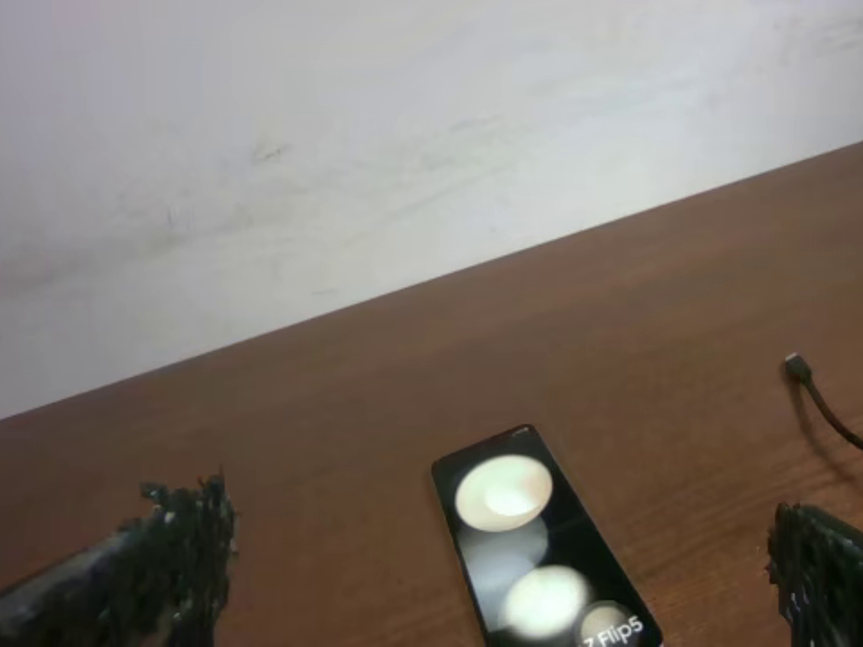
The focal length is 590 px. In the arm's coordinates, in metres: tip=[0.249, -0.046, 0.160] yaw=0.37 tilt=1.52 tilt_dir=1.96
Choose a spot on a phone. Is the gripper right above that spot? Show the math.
Phone: pixel (534, 561)
Spot straight below the gripper: below the image
Error right in the image ~ -0.031 m
Error up in the image ~ 0.131 m
Image right, in the arm's axes = (cos(yaw), sin(yaw)) = (cos(0.37), sin(0.37)) = (0.932, 0.362)
Image up, in the arm's axes = (-sin(yaw), cos(yaw)) = (-0.362, 0.932)
Move = error right * image right + error up * image up = -0.031 * (0.932, 0.362) + 0.131 * (-0.362, 0.932) = (-0.076, 0.111) m
Goal = tip + move = (0.249, -0.046) + (-0.076, 0.111) = (0.173, 0.065) m
Length of the move = sqrt((-0.076)**2 + 0.111**2) = 0.135 m
Lined up (within 0.02 m)? 0.135 >= 0.02, so no
